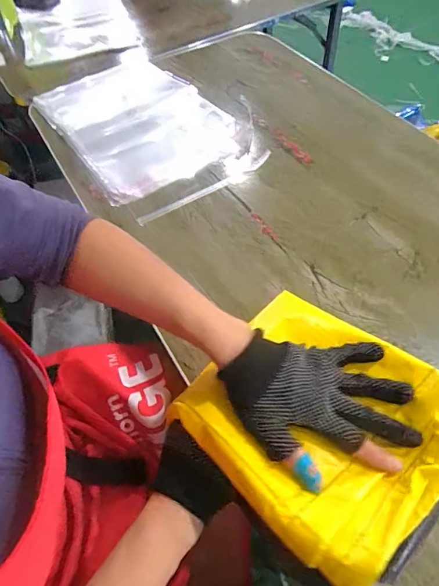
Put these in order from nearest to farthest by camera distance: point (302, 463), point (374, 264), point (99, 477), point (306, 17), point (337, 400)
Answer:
point (302, 463) < point (337, 400) < point (99, 477) < point (374, 264) < point (306, 17)

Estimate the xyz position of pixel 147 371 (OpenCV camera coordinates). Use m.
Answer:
(-0.093, 0.102, 0.513)

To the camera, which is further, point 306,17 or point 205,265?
point 306,17

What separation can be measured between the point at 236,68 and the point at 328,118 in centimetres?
25.6

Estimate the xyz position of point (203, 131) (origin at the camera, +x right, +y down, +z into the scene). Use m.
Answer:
(-0.029, -0.293, 0.719)

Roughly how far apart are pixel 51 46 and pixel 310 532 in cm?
108.9

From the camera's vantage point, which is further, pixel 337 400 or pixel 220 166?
pixel 220 166

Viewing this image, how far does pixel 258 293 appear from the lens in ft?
1.714

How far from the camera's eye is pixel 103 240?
38.0 cm

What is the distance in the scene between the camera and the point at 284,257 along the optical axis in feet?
1.844

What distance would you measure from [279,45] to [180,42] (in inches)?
9.95

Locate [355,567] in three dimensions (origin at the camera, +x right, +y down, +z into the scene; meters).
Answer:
(0.093, 0.189, 0.272)

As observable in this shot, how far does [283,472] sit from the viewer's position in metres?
0.319

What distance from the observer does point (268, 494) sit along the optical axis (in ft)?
1.004

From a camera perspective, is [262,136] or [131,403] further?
[262,136]

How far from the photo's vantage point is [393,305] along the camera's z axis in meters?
0.506

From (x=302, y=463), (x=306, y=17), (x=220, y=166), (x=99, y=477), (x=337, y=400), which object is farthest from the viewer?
(x=306, y=17)

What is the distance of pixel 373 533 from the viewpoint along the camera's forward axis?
0.285 m

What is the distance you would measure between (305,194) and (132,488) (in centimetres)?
49.5

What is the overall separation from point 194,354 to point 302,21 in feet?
3.856

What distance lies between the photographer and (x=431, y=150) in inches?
26.11

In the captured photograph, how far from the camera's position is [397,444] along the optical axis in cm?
33.8
